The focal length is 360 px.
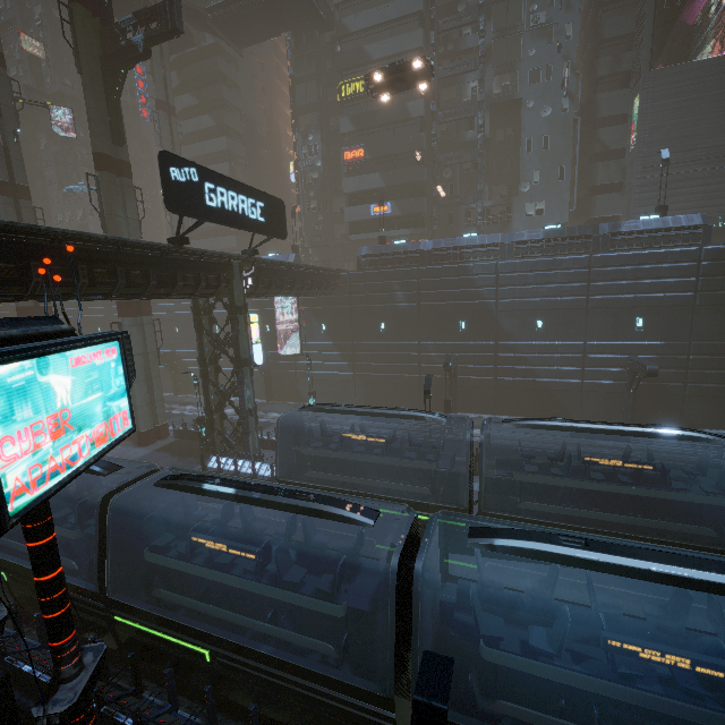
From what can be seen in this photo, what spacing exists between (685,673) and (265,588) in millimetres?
7637

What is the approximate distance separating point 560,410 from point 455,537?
18535mm

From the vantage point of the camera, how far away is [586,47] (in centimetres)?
3891

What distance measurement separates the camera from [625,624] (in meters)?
7.04

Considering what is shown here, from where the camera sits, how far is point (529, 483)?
14.4 m

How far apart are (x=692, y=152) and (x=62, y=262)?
145 ft

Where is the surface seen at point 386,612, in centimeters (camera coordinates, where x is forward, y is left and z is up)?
(974, -65, -671)

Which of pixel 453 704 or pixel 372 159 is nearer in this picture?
pixel 453 704

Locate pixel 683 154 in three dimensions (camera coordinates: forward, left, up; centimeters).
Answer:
(3061, -2712, 1755)

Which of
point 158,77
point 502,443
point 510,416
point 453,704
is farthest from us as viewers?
point 158,77

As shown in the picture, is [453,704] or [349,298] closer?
[453,704]

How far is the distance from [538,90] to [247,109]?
36948mm

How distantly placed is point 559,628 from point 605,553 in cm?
155

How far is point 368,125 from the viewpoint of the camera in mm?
37688

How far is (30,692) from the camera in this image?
9281 mm

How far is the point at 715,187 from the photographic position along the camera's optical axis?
99.3ft

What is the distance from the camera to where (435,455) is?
1383cm

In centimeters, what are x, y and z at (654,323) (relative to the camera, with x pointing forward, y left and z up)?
(2445, -1968, 264)

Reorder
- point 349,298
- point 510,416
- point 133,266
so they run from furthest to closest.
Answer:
point 349,298
point 510,416
point 133,266

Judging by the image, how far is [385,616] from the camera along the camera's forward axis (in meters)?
9.60

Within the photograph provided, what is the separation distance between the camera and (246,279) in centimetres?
2102

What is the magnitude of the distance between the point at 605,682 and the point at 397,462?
8484 mm

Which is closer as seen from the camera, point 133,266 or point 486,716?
point 486,716
